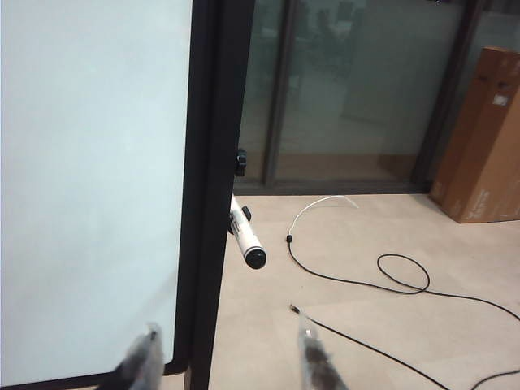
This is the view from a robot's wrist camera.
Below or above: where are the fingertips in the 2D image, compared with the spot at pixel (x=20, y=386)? above
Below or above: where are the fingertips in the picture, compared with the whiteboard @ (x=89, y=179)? below
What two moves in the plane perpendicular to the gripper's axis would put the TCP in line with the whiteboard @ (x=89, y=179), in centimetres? 11.8 centimetres left; 4.6 centimetres down
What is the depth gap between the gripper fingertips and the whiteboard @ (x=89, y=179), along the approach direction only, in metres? 0.163 metres
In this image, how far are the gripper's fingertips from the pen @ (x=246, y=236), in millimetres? 176 millimetres
